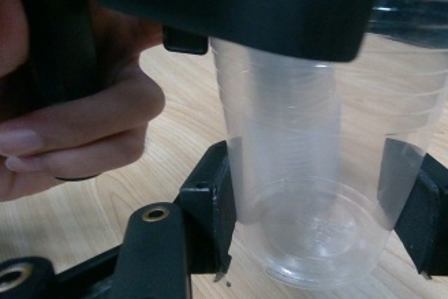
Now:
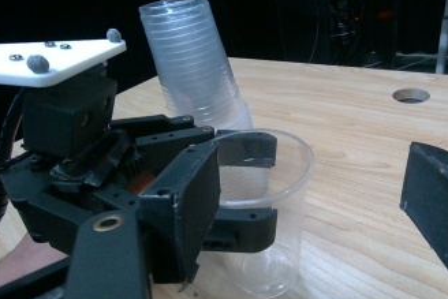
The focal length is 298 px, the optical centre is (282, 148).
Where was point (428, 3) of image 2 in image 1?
out of view
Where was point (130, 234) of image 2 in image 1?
on the gripper
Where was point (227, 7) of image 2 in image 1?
out of view
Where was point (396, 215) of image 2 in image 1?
out of view
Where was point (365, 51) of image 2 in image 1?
hidden
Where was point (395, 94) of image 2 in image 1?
out of view
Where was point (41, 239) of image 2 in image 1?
moved
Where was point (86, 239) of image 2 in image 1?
on the gripper
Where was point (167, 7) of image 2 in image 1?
out of view
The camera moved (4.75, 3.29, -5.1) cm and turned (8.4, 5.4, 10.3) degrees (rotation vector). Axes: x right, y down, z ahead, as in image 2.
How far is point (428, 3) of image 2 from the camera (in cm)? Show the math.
Same point in image 1: out of view, so can't triangulate
Depth by eye: about 181.8 cm
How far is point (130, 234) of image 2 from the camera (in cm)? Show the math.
Same point in image 1: it moves with the camera, so can't triangulate
Depth by eye: about 6.3 cm
